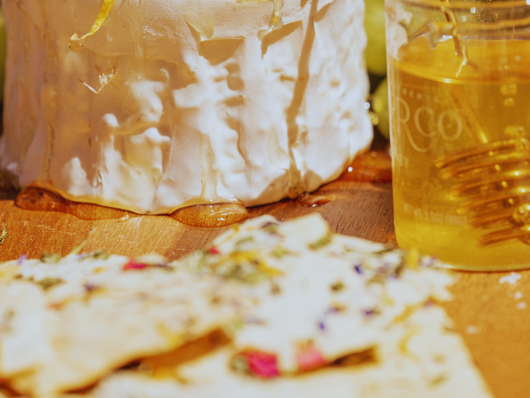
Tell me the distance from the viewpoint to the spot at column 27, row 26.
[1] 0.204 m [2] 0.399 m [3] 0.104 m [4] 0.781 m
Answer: 2
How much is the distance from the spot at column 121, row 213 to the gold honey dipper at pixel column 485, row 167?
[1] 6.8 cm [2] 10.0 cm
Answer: 2
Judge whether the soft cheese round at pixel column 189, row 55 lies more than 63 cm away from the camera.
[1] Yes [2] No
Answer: 2
